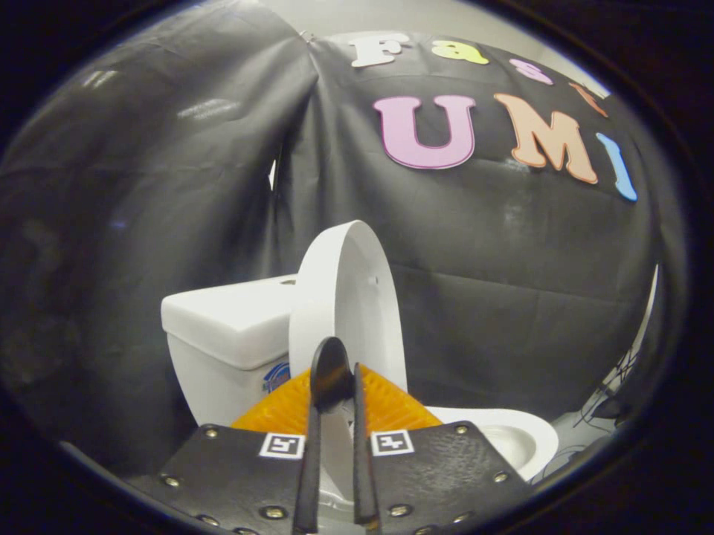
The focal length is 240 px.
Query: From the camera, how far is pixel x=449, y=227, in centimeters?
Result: 61.4 cm
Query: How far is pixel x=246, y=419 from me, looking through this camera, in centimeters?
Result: 7.4 cm
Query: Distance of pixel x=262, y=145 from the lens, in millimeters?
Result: 521 mm
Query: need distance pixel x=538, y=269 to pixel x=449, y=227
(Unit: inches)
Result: 11.2 in
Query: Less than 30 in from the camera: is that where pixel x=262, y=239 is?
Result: yes
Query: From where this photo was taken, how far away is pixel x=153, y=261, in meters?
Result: 0.325 m
